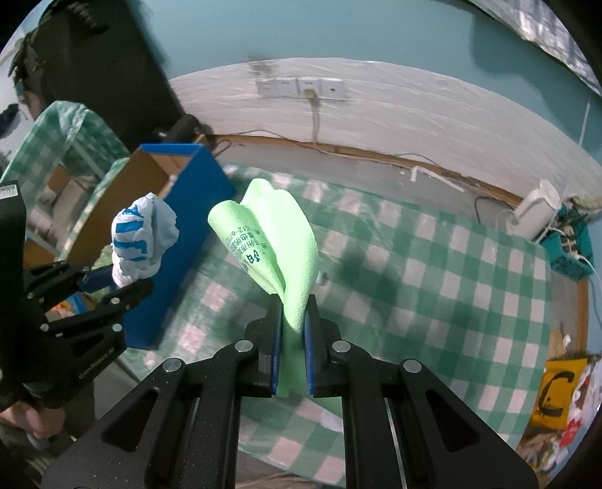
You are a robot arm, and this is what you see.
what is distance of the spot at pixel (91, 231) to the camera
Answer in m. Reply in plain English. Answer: 0.334 meters from the camera.
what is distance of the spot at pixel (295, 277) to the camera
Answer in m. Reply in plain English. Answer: 0.119 meters from the camera.
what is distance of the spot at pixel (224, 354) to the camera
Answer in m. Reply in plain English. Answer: 0.070 meters from the camera.
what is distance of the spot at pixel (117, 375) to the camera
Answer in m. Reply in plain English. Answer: 0.263 meters from the camera.
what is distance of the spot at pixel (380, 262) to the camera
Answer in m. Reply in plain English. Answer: 0.301 meters from the camera.
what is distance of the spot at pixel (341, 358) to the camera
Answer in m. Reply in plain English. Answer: 0.069 meters from the camera.
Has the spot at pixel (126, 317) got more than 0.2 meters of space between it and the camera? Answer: Yes
